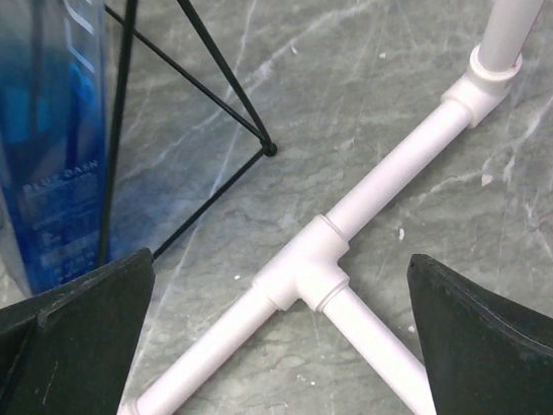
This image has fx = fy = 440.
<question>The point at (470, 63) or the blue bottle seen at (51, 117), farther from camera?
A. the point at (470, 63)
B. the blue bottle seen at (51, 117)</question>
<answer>A.</answer>
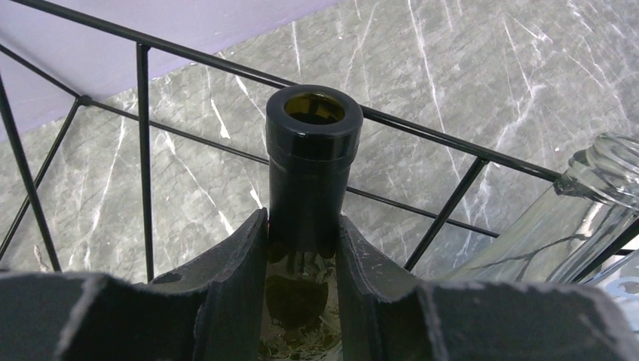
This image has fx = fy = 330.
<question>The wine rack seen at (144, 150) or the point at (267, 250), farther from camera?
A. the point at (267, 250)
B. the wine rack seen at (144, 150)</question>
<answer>B.</answer>
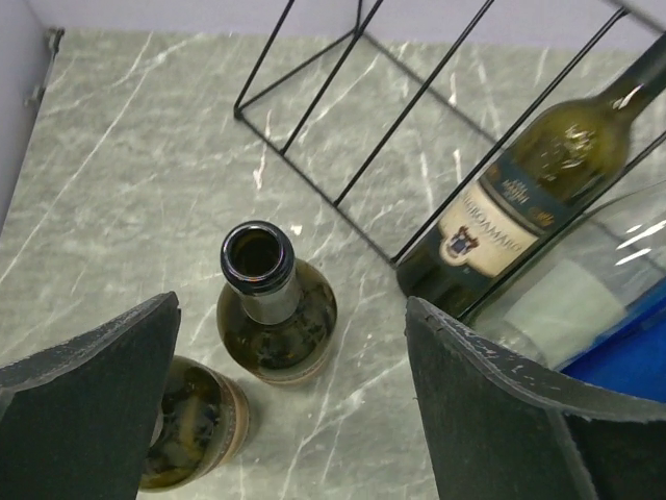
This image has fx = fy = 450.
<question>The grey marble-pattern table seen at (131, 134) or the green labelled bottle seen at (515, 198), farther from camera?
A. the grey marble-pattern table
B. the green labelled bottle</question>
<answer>A.</answer>
